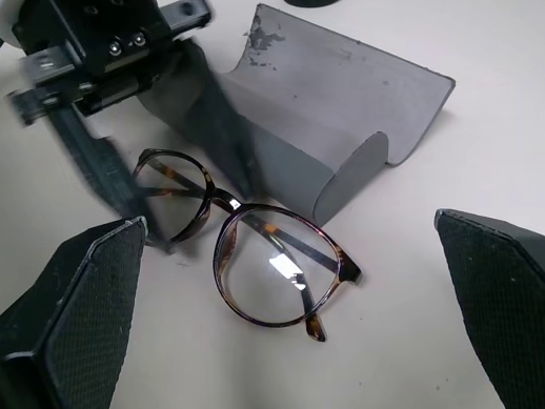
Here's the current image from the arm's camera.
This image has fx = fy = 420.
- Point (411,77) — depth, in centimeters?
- 23.6 cm
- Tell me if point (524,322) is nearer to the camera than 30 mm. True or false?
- False
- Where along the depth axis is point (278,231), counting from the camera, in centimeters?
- 19.8 cm
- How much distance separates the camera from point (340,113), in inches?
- 9.9 in
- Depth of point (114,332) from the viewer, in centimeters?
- 7.6 cm
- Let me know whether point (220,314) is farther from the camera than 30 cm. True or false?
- False
